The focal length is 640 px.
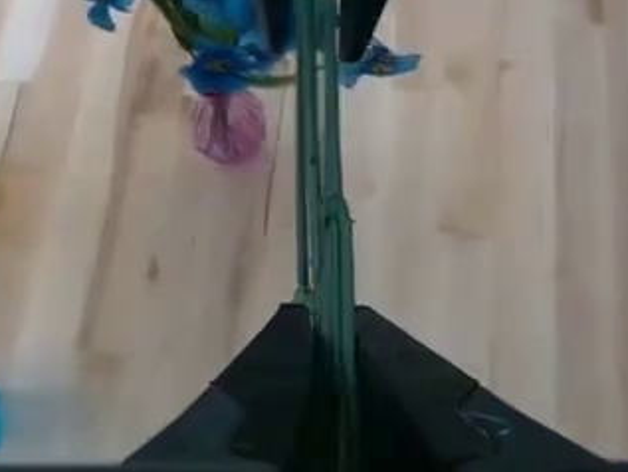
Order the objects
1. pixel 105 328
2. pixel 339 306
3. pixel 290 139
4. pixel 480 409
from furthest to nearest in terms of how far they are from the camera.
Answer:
1. pixel 290 139
2. pixel 105 328
3. pixel 339 306
4. pixel 480 409

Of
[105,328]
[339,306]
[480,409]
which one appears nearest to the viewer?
[480,409]

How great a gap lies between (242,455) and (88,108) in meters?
0.52

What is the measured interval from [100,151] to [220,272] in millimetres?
147

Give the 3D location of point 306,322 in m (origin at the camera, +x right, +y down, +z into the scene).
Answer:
(-0.001, 0.013, 0.096)

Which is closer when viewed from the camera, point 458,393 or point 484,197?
point 458,393

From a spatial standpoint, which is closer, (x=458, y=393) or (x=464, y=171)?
(x=458, y=393)

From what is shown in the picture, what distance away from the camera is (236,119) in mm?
468

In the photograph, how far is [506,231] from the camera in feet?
1.67

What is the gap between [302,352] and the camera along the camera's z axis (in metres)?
0.09

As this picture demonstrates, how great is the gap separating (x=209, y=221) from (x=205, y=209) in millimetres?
11

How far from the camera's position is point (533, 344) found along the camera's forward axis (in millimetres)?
482

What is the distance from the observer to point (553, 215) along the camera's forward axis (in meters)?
0.51

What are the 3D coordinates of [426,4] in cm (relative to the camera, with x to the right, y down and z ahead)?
(9.8, -20.4, 56.9)

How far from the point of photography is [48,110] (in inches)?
20.89

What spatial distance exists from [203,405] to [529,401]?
17.51 inches

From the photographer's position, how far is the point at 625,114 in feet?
1.77

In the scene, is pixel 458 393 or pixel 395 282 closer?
pixel 458 393

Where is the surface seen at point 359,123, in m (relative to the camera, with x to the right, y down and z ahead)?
(0.036, -0.093, 0.532)

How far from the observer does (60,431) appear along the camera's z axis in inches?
17.96

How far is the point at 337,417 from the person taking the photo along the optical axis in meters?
0.09

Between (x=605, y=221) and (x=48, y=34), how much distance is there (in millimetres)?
493

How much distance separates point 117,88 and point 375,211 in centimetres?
24.3
